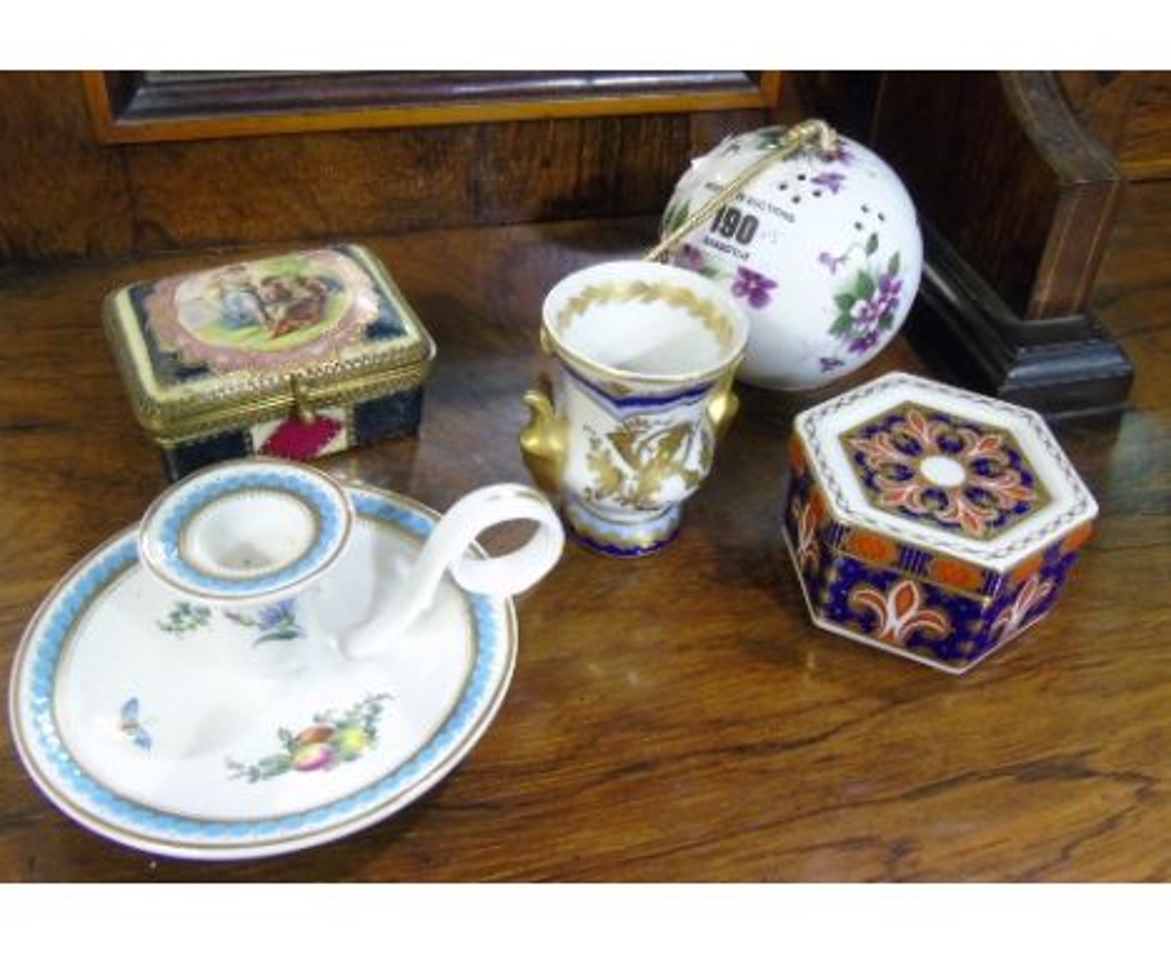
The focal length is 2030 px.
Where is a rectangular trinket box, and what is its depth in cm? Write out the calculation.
Pixel: (271, 359)
Edge pixels: (118, 364), (434, 349)
Size in pixels = √((434 − 118)² + (364 − 349)²) = 316 px
Physical size ≈ 8.5 cm
Distance from the camera = focal length × physical size / size in pixels = 2030 × 8.5 / 316 = 54.6 cm
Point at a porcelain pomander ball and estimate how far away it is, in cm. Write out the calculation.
Pixel: (804, 254)
Edge pixels: (724, 141), (876, 354)
Size in pixels = √((876 − 724)² + (354 − 141)²) = 262 px
Physical size ≈ 7.2 cm
Distance from the camera = focal length × physical size / size in pixels = 2030 × 7.2 / 262 = 55.8 cm
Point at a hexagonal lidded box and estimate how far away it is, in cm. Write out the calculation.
Pixel: (932, 519)
Edge pixels: (791, 464), (1067, 571)
Size in pixels = √((1067 − 791)² + (571 − 464)²) = 296 px
Physical size ≈ 7.5 cm
Distance from the camera = focal length × physical size / size in pixels = 2030 × 7.5 / 296 = 51.4 cm
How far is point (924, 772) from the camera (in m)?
0.496
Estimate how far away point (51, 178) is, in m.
0.607
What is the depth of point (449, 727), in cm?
47.9
